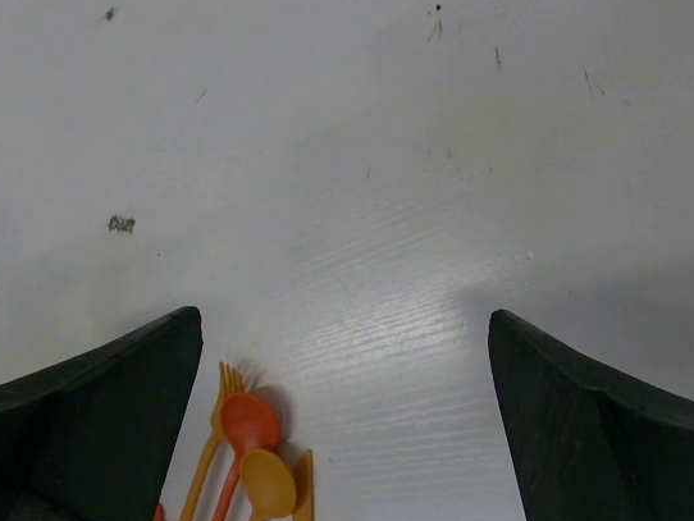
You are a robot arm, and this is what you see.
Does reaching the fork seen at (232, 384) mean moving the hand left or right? Left, I think.
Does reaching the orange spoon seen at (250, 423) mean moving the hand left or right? Left, I think.
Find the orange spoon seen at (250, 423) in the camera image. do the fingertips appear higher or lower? The fingertips are higher in the camera image.
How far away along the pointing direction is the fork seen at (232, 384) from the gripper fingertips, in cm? Something like 5.5cm.
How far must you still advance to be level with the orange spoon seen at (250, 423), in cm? Something like 3.0cm.
